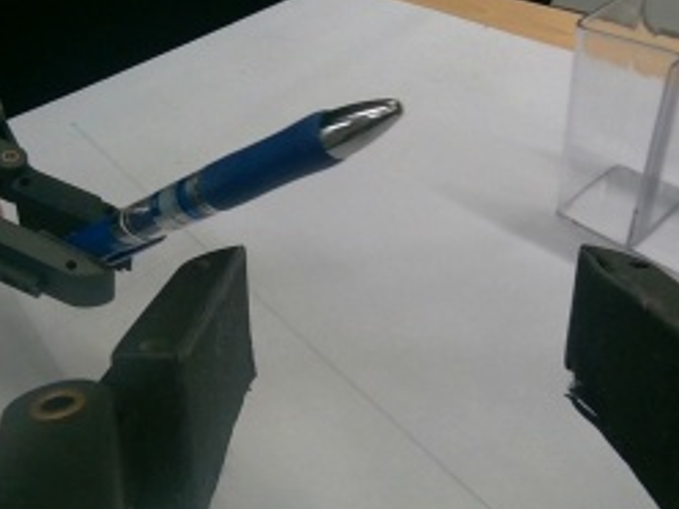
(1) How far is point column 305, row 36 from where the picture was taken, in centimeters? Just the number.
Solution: 50.9
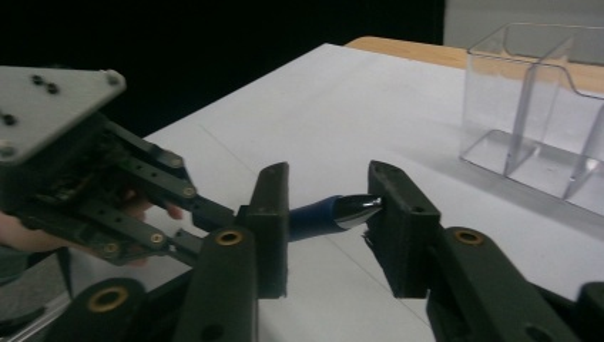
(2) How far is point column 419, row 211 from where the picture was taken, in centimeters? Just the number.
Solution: 7.5
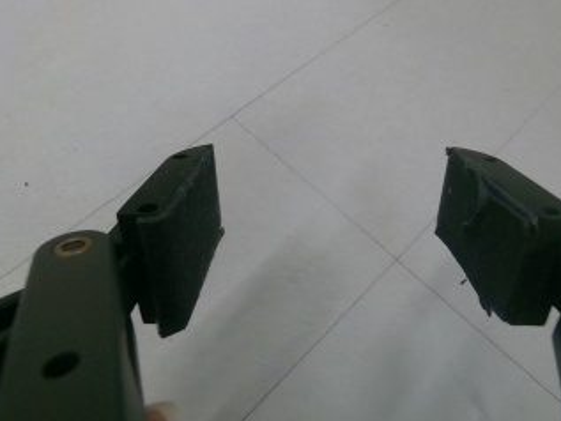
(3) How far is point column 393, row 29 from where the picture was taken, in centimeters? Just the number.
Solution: 18.9
